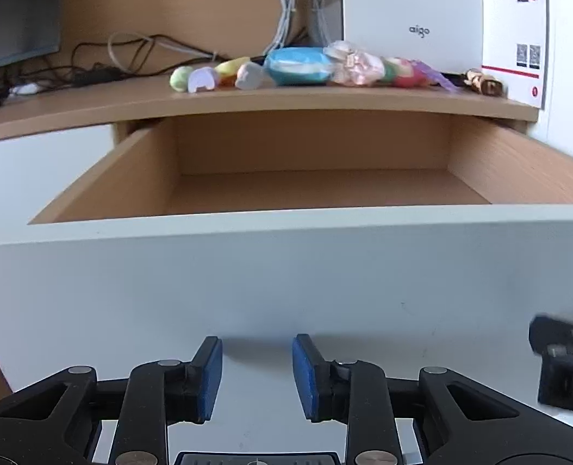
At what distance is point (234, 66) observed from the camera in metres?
0.403

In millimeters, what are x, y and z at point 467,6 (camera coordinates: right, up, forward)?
(251, 306, 456)

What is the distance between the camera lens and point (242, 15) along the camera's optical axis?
0.794m

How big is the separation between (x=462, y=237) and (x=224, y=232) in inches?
3.11

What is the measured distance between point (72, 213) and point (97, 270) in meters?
0.082

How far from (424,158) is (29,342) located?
21.07 inches

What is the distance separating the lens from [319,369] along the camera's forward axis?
0.339 feet

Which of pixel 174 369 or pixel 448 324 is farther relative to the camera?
pixel 448 324

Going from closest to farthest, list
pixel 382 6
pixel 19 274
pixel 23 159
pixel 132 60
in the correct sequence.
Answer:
pixel 19 274 → pixel 23 159 → pixel 382 6 → pixel 132 60

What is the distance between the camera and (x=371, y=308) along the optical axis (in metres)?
0.138

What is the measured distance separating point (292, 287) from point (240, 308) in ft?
0.062

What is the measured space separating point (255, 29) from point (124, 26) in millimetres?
291

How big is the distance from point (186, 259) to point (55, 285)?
0.049 metres

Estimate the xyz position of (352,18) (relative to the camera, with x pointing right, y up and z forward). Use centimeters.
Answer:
(8.6, 26.6, 45.7)

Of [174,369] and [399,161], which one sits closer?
[174,369]

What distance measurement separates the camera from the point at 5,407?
65 mm

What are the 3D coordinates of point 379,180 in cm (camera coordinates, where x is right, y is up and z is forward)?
(11.9, 6.6, 51.0)

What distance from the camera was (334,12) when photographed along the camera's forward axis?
0.504 metres

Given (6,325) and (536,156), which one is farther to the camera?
(536,156)

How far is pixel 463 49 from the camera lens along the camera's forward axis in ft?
1.585

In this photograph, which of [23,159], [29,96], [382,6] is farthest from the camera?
[29,96]

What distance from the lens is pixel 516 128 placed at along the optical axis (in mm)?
425

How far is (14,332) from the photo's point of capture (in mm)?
133
